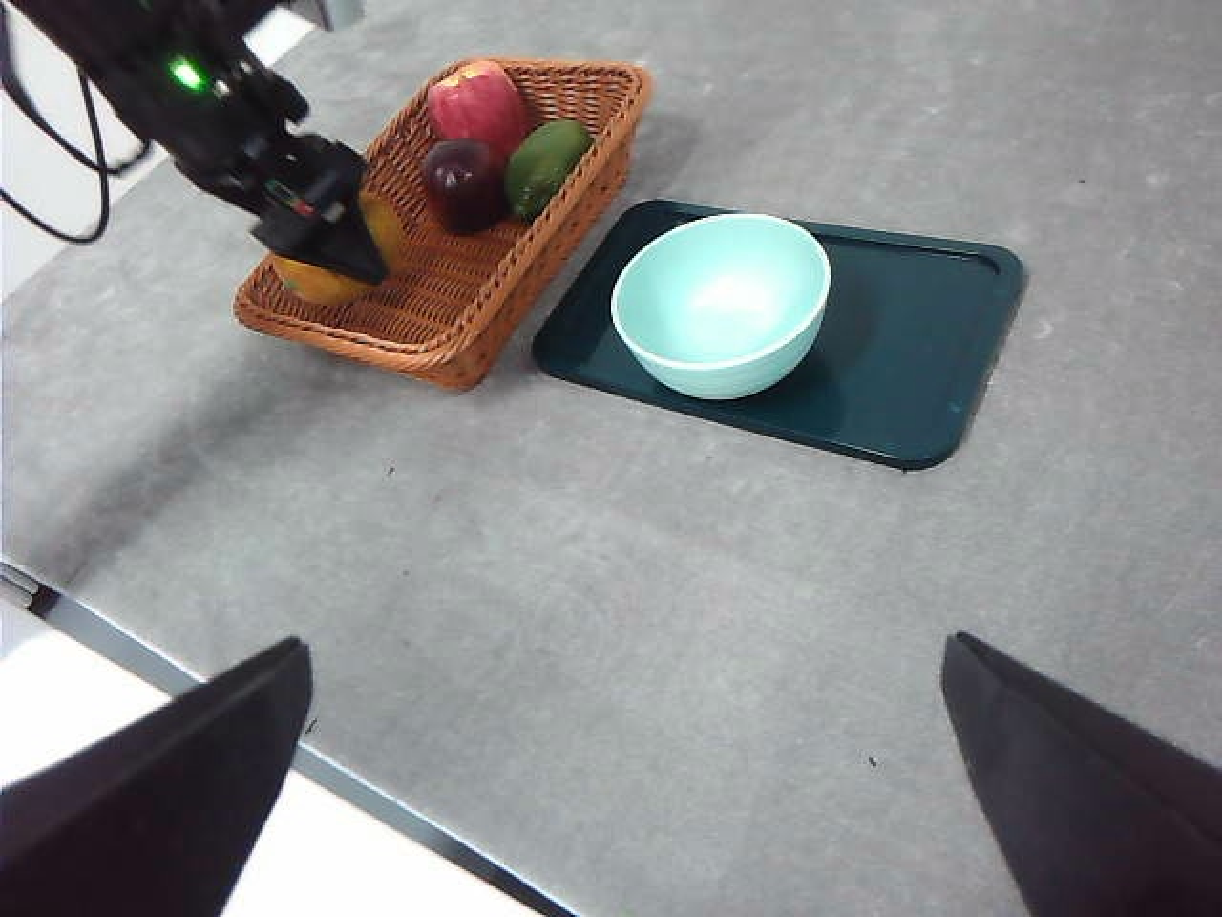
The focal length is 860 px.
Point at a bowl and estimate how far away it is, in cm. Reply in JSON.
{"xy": [718, 304], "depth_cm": 52.4}
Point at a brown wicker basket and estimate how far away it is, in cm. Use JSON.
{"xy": [489, 291], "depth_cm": 51.1}
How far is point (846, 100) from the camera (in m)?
0.635
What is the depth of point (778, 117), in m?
0.643
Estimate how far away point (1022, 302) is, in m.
0.487
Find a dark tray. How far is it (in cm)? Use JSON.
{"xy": [884, 390], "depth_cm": 47.1}
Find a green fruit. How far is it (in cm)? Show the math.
Pixel: (541, 163)
Opposite edges: (510, 206), (572, 121)
Size in the image = √((572 - 510)² + (206 - 121)²) = 105 px
Actual size ≈ 7.3 cm
Distance = focal length × actual size / size in the image = 860 × 7.3 / 105 = 59.8 cm
